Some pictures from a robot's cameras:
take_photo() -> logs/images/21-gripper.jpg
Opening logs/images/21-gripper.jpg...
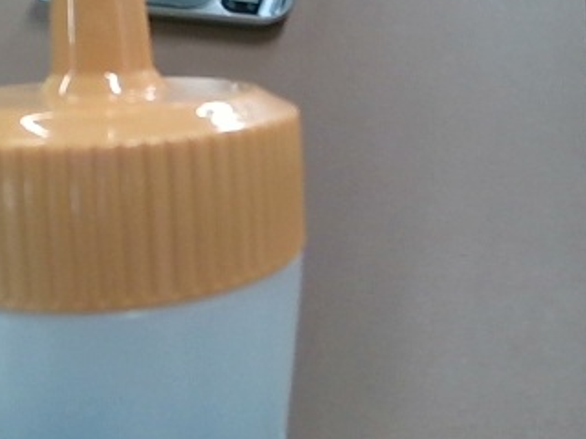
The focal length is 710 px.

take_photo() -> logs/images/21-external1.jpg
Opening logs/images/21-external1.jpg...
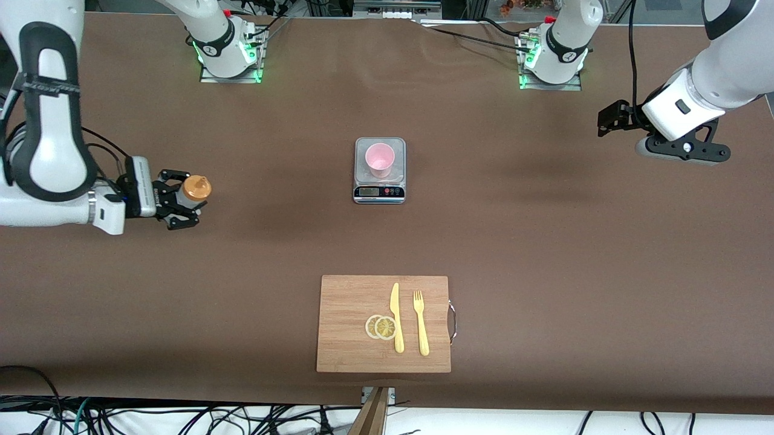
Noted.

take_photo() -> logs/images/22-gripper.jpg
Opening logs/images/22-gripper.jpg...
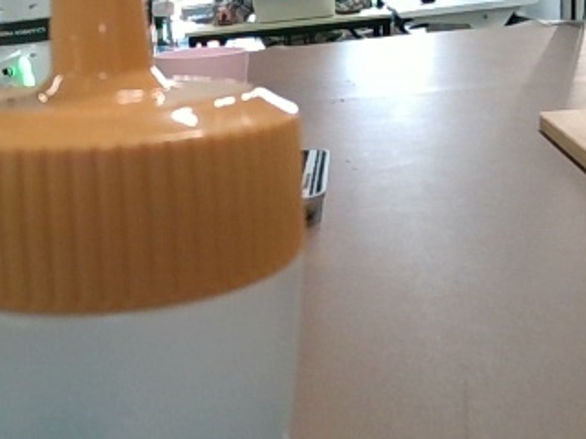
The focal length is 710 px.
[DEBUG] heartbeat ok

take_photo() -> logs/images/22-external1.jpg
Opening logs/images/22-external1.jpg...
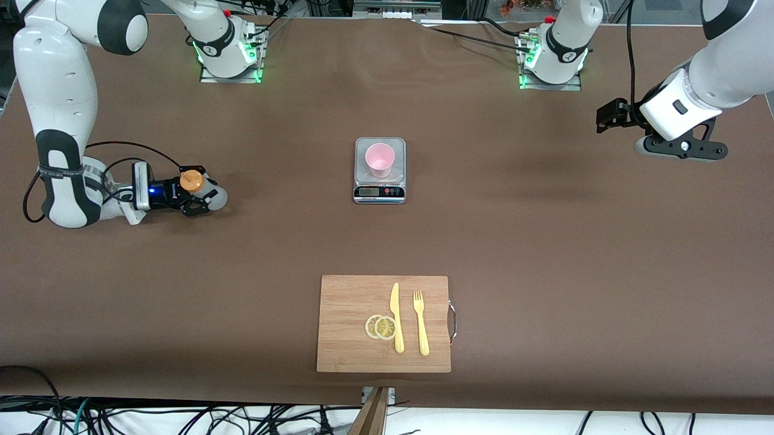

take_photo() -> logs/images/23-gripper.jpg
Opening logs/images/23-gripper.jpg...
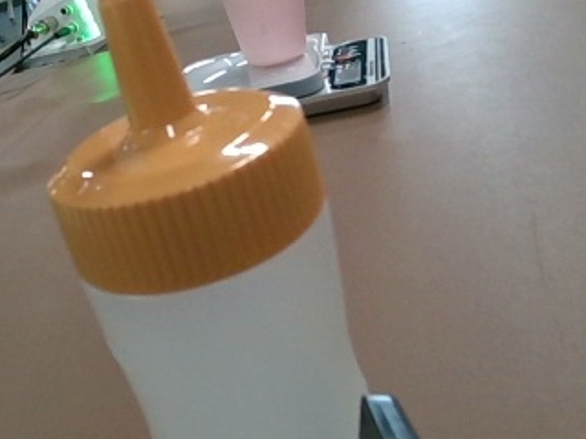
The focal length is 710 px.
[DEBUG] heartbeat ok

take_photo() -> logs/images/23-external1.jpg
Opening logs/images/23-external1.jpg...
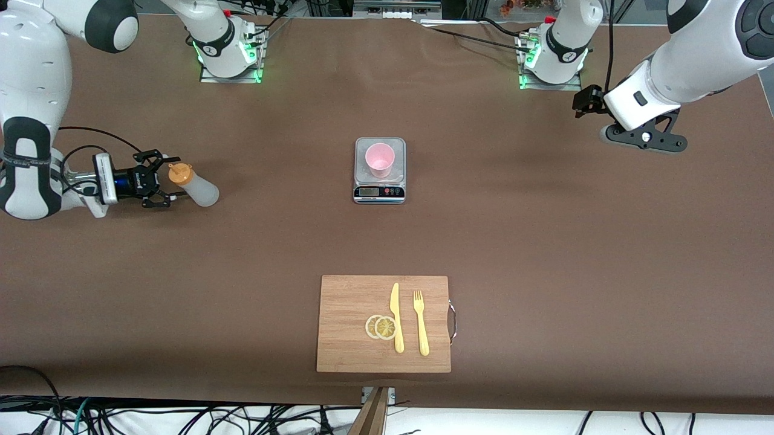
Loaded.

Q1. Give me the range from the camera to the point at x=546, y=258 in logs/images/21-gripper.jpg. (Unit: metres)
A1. 0.394

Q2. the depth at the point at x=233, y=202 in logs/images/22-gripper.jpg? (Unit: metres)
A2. 0.078

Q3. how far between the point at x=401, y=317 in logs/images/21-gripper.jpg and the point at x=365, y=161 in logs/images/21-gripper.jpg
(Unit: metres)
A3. 0.102

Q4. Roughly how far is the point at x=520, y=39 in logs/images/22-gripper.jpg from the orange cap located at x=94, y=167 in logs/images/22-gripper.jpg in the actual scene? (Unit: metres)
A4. 1.516

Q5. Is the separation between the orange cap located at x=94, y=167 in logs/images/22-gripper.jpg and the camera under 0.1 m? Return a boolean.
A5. True

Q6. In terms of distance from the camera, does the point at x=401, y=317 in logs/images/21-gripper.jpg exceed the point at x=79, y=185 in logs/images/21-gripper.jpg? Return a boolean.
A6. True

